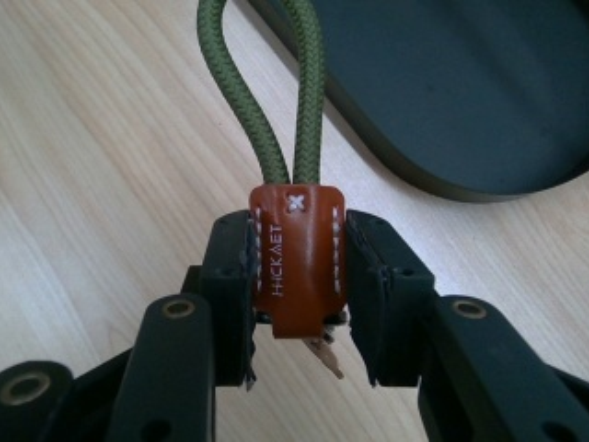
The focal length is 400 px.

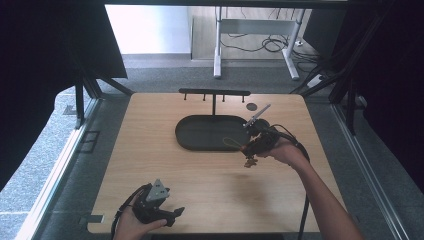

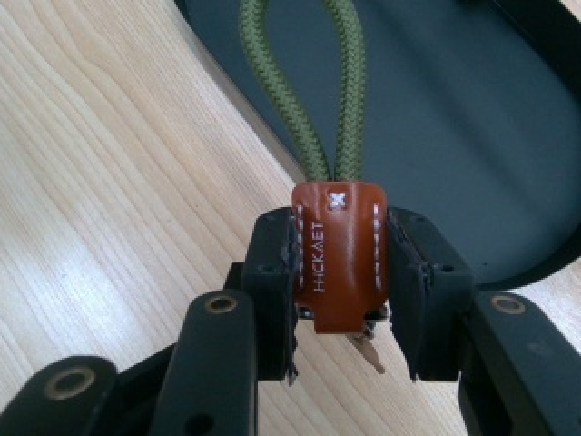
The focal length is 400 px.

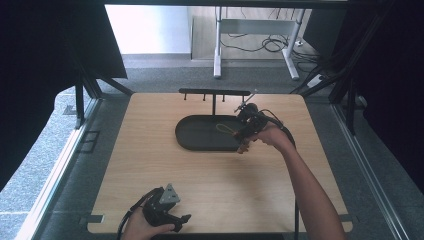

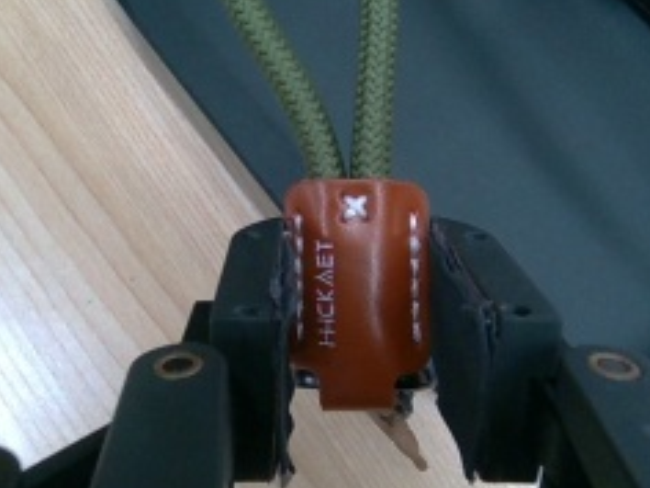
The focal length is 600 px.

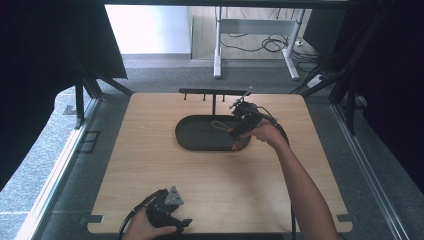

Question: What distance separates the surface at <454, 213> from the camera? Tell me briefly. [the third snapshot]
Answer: It's about 21 cm away.

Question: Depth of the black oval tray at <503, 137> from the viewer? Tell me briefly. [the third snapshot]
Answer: 22 cm or so.

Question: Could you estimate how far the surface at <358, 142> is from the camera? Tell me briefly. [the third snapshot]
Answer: Estimated at 10 cm.

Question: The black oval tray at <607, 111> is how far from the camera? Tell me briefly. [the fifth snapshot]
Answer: Somewhere near 22 cm.

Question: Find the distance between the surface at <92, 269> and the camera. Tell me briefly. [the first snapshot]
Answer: The surface at <92, 269> sits about 23 cm away.

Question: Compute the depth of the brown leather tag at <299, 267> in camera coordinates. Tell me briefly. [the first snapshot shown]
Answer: I'd say 10 cm.

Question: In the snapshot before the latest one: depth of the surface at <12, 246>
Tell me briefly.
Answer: Roughly 23 cm from the viewpoint.

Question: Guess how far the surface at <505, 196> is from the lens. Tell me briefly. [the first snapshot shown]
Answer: Somewhere near 21 cm.

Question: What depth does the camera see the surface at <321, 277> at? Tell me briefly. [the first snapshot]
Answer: Somewhere near 10 cm.

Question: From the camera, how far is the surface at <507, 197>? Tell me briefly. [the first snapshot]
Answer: It's 21 cm away.

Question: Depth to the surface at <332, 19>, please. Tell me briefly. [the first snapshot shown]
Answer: 25 cm, roughly.

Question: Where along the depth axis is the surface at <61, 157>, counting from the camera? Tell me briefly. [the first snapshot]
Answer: I'd say 24 cm.

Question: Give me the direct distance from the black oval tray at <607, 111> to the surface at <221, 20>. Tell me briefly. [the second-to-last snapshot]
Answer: roughly 15 cm

